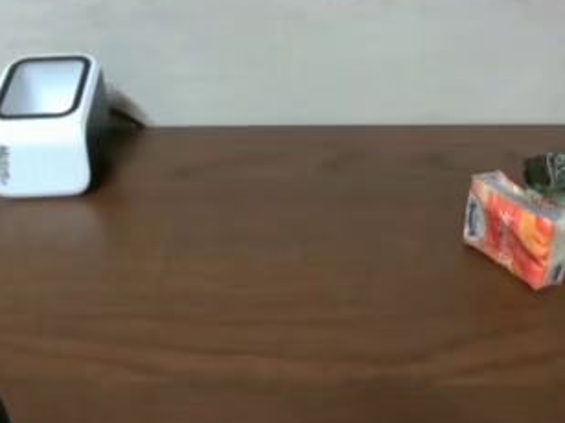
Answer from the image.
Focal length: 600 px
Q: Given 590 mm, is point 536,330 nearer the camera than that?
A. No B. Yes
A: B
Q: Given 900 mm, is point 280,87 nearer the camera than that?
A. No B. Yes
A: B
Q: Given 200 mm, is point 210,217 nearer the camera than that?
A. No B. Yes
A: A
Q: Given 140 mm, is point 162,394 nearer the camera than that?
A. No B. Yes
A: A
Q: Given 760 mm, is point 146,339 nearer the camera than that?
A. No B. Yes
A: B
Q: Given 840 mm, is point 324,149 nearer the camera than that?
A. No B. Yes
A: B
